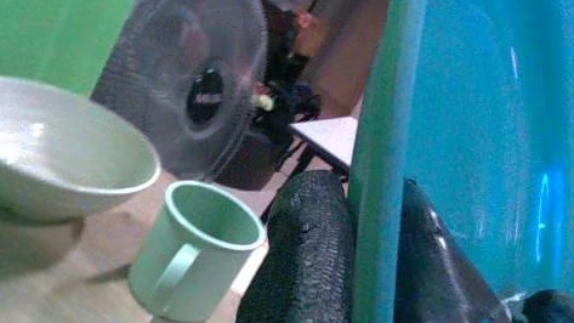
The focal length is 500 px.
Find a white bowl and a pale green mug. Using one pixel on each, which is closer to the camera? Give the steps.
White bowl: pixel (44, 142), depth ≈ 43.2 cm
Pale green mug: pixel (189, 249), depth ≈ 34.5 cm
Comparison: 34.5 < 43.2
Answer: pale green mug
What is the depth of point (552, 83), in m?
0.194
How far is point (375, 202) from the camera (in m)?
0.062
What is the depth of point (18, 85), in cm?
41.7
